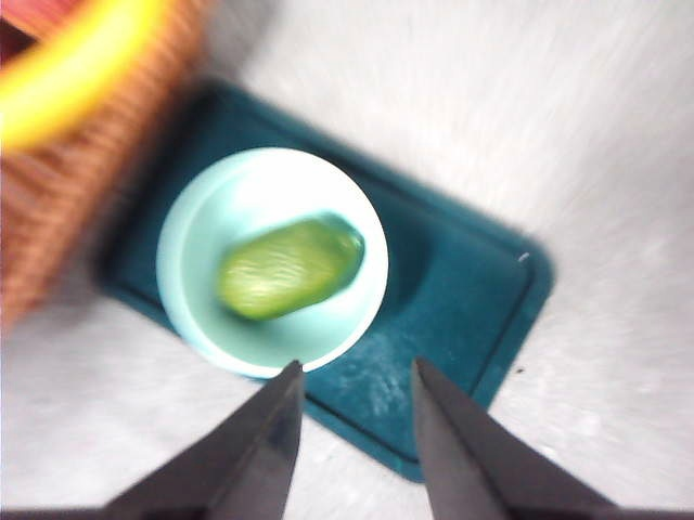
- the teal bowl at (256, 190) left-right relation to gripper: left
- the dark tray at (468, 287) L/R: right
- up-down alignment to the teal bowl at (256, 190), tool frame (centimetres): up 0.6
